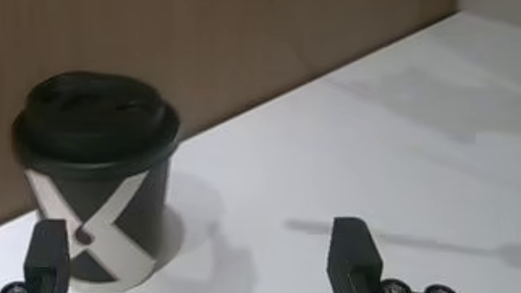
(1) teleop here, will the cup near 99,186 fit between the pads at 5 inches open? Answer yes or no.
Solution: Yes.
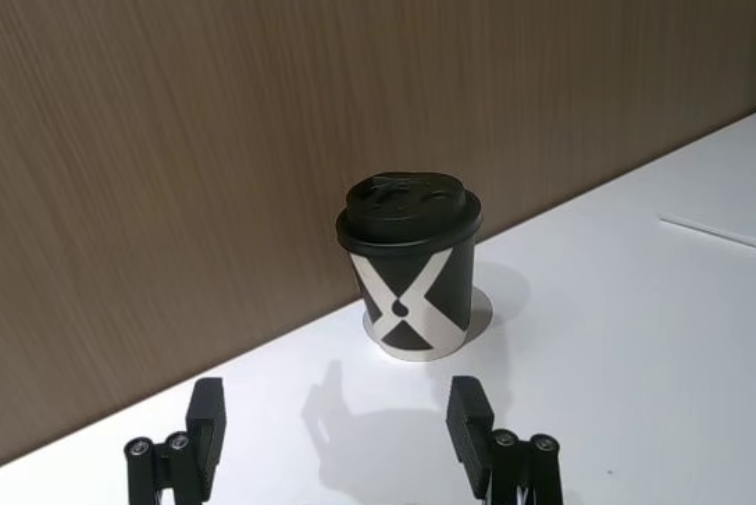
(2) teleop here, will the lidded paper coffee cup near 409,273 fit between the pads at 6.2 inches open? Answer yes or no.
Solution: Yes.
